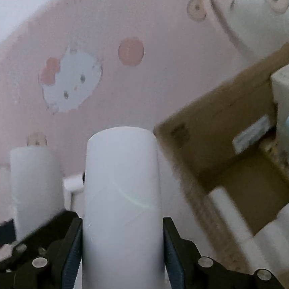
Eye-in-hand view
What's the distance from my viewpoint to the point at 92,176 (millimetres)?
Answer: Approximately 113 millimetres
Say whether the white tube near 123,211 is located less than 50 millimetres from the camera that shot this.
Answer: No
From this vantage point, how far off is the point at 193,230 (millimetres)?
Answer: Approximately 325 millimetres
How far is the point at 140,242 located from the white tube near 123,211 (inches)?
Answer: Approximately 0.7 inches
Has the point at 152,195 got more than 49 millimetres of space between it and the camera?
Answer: Yes
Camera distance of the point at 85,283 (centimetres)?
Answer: Approximately 8.9 centimetres
